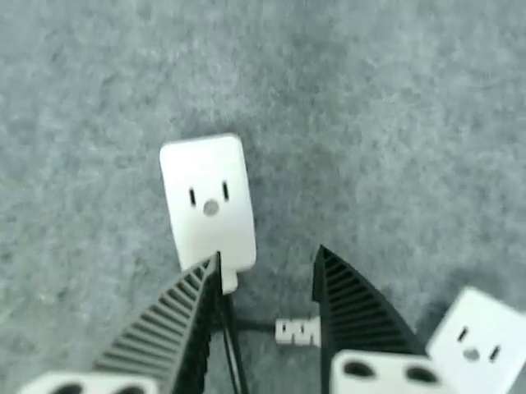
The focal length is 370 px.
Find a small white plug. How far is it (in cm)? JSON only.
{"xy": [297, 330], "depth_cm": 15.1}
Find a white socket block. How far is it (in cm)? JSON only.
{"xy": [208, 201], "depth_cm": 13.1}
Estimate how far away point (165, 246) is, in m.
0.149
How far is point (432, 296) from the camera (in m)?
0.168
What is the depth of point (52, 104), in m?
0.146
